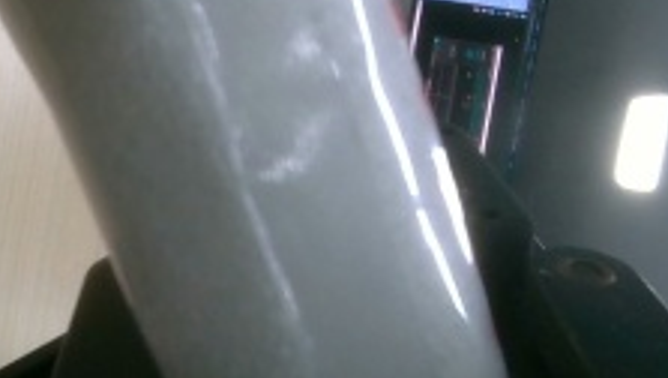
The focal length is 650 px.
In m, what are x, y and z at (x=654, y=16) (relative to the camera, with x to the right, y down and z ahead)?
(1.595, -0.869, 3.365)

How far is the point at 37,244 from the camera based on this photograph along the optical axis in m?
0.317

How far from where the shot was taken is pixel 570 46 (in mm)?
3823

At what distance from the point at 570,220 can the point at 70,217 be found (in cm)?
366.8

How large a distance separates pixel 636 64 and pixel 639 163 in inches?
20.31

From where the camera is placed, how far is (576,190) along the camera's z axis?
3.702 meters

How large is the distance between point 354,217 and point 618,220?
12.235 ft

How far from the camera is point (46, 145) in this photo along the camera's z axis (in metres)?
0.306

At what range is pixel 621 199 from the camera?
348.8 cm

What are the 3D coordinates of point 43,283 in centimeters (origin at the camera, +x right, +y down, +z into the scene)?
(-15.0, 4.9, 32.8)

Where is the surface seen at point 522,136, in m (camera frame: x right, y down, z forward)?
(1.054, -0.304, 3.800)

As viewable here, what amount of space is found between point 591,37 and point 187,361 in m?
4.081

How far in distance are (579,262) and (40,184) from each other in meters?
0.285

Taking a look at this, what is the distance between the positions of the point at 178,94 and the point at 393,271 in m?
0.026

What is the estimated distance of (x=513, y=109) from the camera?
3641 millimetres

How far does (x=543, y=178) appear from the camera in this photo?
148.19 inches

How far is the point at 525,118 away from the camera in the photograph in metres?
3.795

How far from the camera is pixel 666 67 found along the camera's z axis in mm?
3279
